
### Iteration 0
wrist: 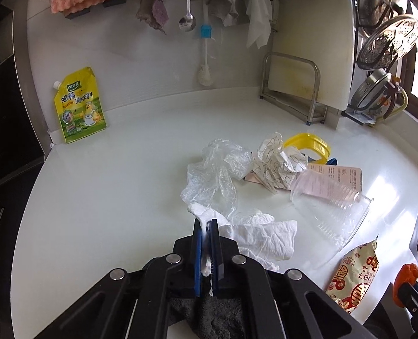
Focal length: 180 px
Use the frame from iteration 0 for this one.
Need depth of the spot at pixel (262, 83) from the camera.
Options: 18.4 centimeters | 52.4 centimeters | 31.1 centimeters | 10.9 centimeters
52.4 centimeters

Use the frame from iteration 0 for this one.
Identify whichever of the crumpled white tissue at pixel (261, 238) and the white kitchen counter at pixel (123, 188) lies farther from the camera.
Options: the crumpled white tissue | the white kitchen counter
the white kitchen counter


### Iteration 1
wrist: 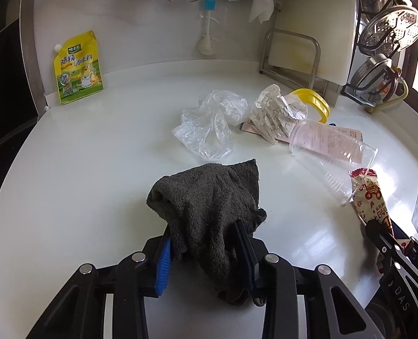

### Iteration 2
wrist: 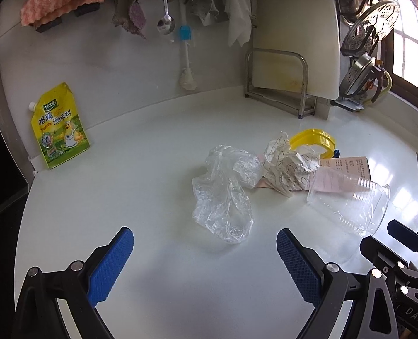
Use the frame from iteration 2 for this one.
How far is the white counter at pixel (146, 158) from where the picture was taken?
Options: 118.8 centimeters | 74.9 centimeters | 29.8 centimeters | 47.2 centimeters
29.8 centimeters

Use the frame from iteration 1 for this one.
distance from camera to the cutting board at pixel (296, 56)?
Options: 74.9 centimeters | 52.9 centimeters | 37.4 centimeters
37.4 centimeters

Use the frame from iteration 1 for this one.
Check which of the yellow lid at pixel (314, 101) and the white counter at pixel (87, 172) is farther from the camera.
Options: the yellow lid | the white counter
the yellow lid

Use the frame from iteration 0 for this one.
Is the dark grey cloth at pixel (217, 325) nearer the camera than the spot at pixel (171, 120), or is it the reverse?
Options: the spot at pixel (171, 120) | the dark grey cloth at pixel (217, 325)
the dark grey cloth at pixel (217, 325)

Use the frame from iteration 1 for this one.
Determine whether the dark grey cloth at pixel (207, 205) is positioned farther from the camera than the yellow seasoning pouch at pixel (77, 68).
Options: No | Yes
No

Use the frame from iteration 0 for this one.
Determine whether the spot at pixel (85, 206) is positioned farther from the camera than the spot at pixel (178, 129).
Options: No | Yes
No

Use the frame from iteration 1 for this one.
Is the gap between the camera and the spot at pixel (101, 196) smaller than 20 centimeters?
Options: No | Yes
Yes

